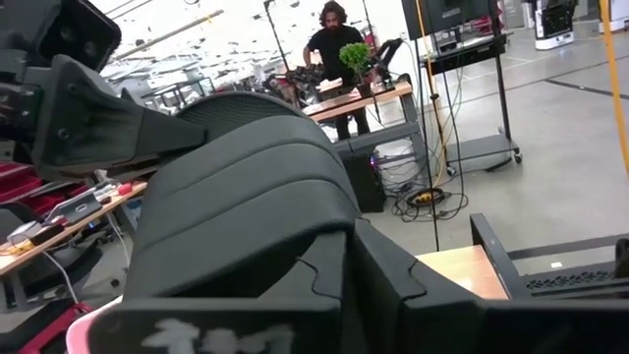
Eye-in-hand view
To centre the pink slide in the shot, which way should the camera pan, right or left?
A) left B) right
A) left
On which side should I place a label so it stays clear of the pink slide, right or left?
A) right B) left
A) right
